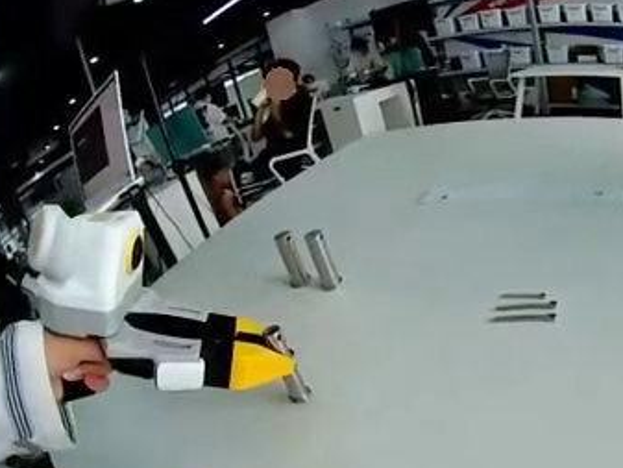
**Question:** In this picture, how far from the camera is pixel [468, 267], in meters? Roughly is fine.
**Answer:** Roughly 0.37 m from the viewpoint.

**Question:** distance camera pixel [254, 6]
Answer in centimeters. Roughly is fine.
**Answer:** 569 cm from the camera.

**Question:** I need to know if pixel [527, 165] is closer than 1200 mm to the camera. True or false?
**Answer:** true

